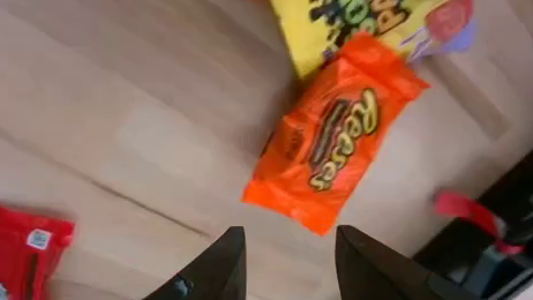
Compared with the jaws, is the orange pouch at (324, 143) on the left or the right? Reply in plain English. -> Right!
Which vertical way does the arm shift, in its camera's picture, to aim straight at the orange pouch at (324, 143)? Reply in plain English. -> In the picture, up.
How far ahead, along the approach direction, is the orange pouch at (324, 143) from the gripper fingers? Reply in plain English. -> About 6 centimetres, forward only.
